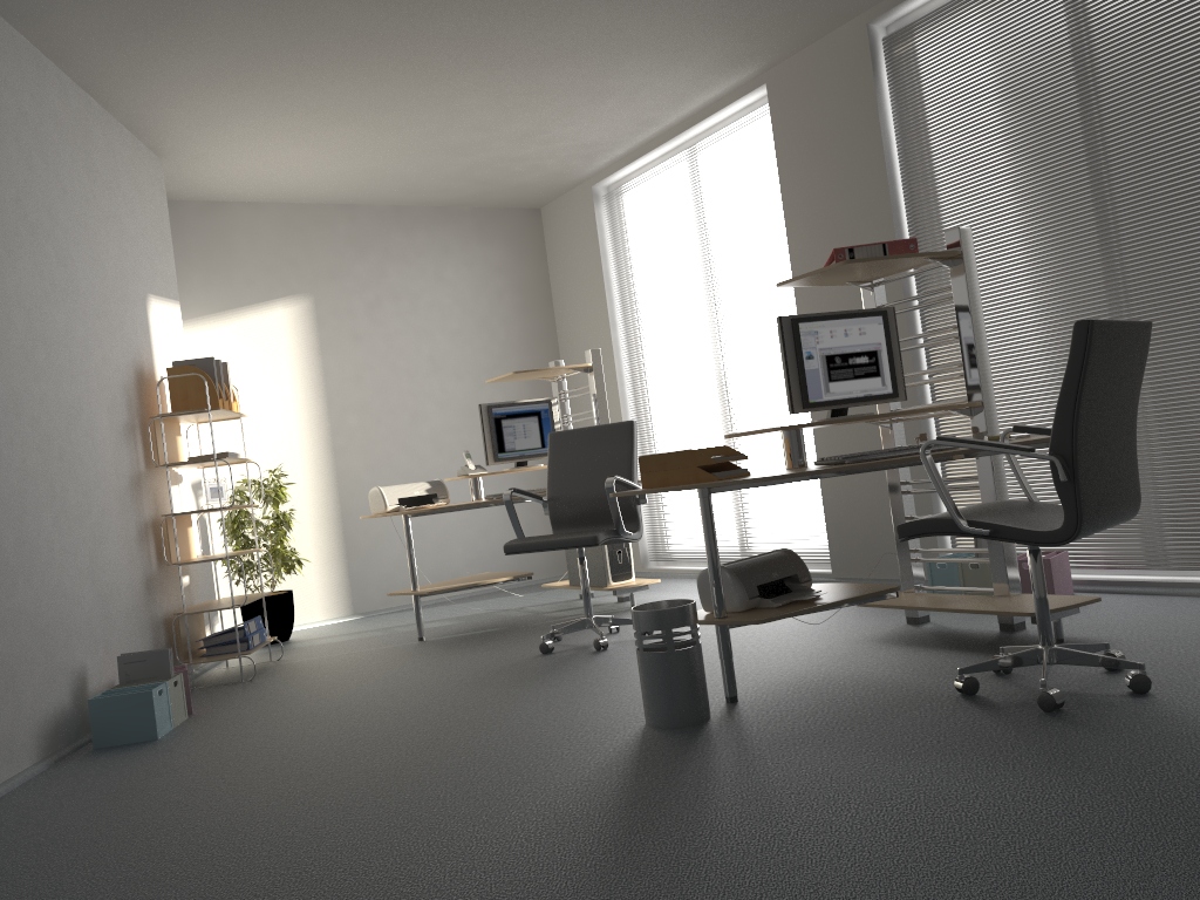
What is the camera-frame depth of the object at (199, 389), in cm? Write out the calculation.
Edge pixels: (170, 402), (231, 402)
Real size parallel to the image plane ≈ 32.1 cm
Size in the image = 231 - 170 = 61 px
Focal length ≈ 1040 px
Depth = focal length * real size / size in the image = 1040 * 32.1 / 61 = 547.3 cm
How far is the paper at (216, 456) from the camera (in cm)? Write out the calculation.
Edge pixels: (187, 460), (239, 454)
Real size parallel to the image plane ≈ 28.1 cm
Size in the image = sqrt((239 - 187)^2 + (460 - 454)^2) = 52 px
Depth = focal length * real size / size in the image = 1040 * 28.1 / 52 = 562.0 cm
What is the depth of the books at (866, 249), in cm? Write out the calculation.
Edge pixels: (827, 259), (918, 245)
Real size parallel to the image plane ≈ 36.4 cm
Size in the image = sqrt((918 - 827)^2 + (259 - 245)^2) = 92 px
Depth = focal length * real size / size in the image = 1040 * 36.4 / 92 = 411.5 cm
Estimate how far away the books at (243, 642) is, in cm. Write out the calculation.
Edge pixels: (200, 656), (266, 636)
Real size parallel to the image plane ≈ 36.0 cm
Size in the image = sqrt((266 - 200)^2 + (656 - 636)^2) = 69 px
Depth = focal length * real size / size in the image = 1040 * 36.0 / 69 = 542.6 cm
